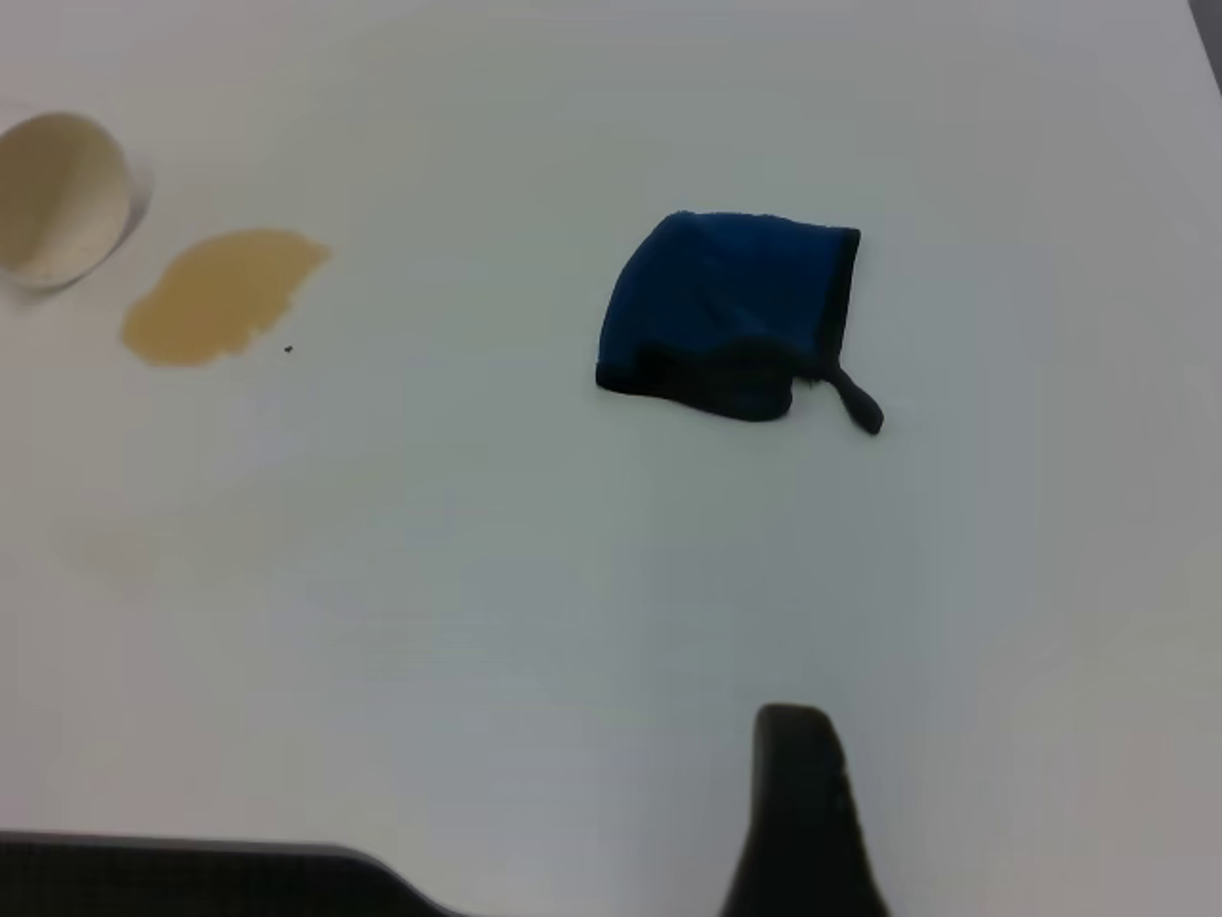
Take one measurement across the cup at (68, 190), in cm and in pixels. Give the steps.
Real span ≈ 8.9 cm
Endpoints: (68, 113), (68, 283)
Span in pixels = 283 − 113 = 170 px
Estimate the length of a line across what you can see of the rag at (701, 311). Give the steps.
Real span ≈ 12.1 cm
Endpoints: (610, 302), (844, 327)
Span in pixels = √((844 − 610)² + (327 − 302)²) = 235 px
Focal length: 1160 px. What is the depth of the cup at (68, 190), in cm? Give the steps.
Distance = focal length × real span ÷ span in pixels = 1160 × 8.9 ÷ 170 = 60.7 cm
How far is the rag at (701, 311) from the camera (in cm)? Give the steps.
Distance = focal length × real span ÷ span in pixels = 1160 × 12.1 ÷ 235 = 59.7 cm
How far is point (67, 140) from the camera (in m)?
0.621
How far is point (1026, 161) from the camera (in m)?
0.668
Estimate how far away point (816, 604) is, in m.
0.518
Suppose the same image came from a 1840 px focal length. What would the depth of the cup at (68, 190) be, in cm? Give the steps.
Distance = focal length × real span ÷ span in pixels = 1840 × 8.9 ÷ 170 = 96.3 cm
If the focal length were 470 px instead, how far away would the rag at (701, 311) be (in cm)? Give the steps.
Distance = focal length × real span ÷ span in pixels = 470 × 12.1 ÷ 235 = 24.2 cm
